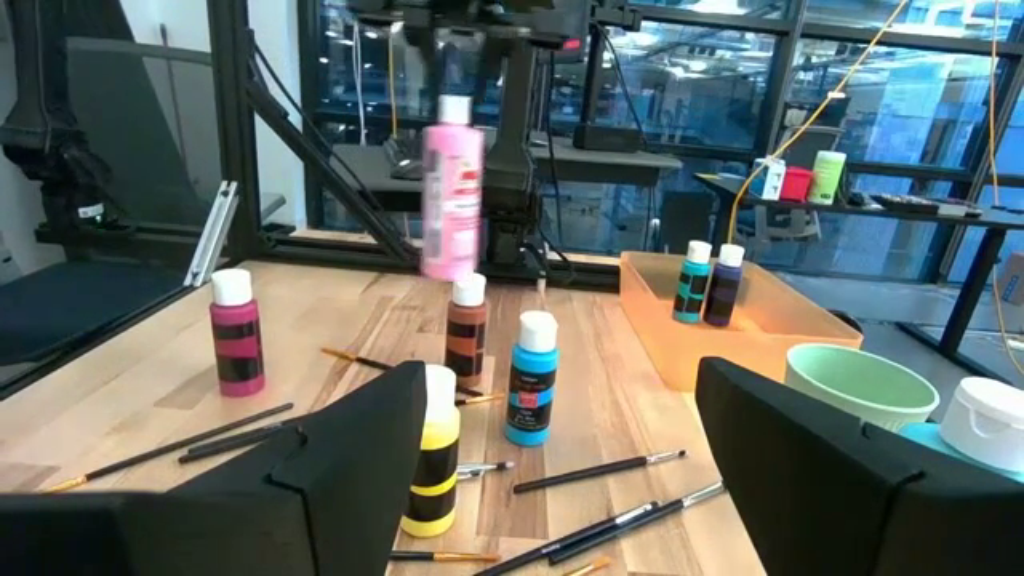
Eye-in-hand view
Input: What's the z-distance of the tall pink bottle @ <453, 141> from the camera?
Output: About 441 mm.
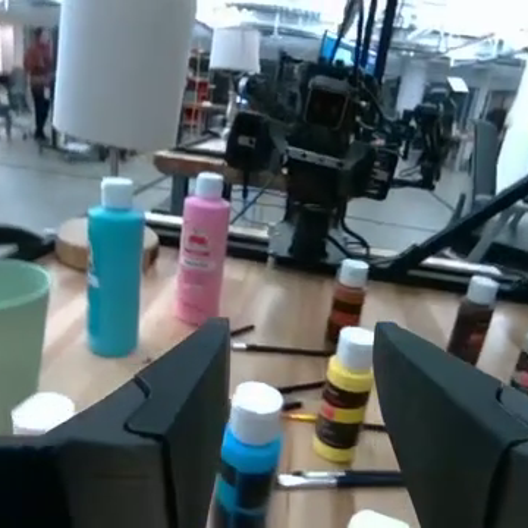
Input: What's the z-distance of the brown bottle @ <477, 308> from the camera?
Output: About 506 mm.
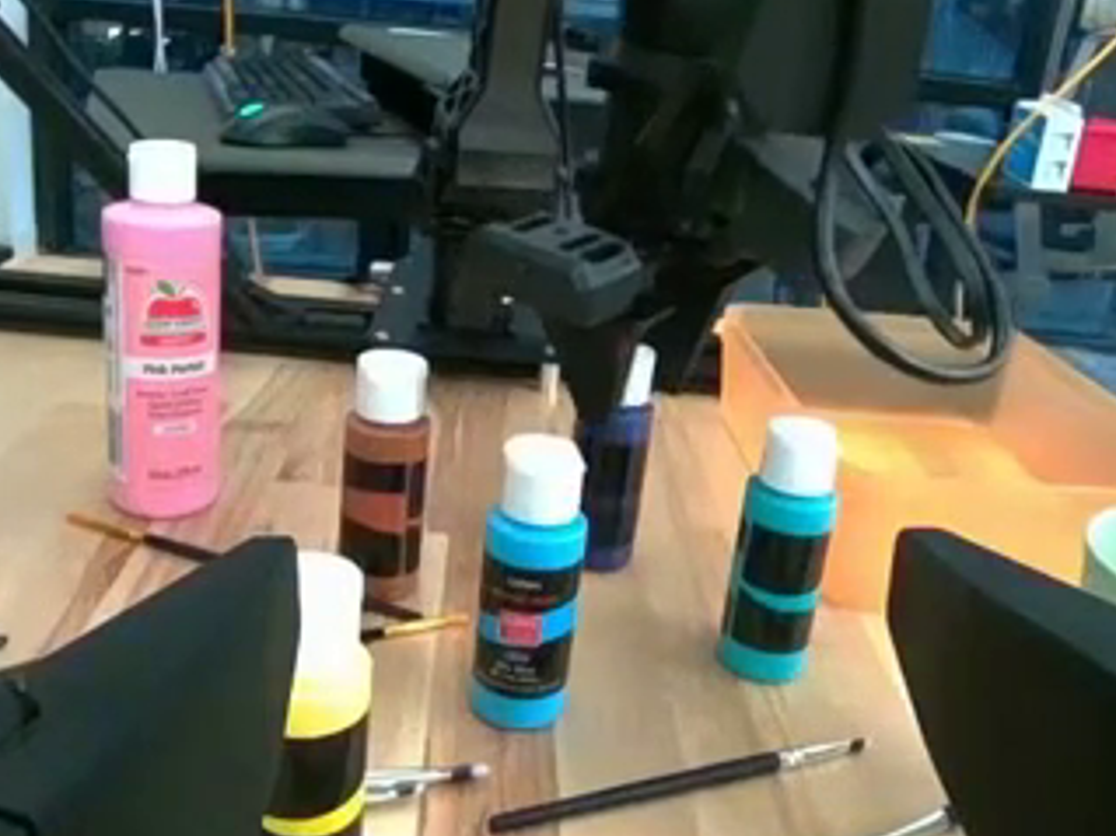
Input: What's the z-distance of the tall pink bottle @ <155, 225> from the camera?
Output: About 466 mm.
